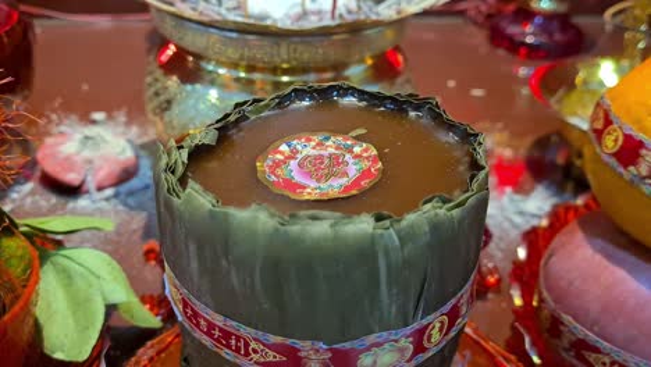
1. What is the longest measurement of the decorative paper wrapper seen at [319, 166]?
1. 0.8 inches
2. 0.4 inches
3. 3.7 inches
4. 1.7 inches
4
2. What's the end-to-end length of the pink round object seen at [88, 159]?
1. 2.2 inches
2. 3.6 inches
1
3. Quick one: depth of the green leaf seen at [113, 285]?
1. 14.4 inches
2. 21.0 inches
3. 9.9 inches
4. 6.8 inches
2
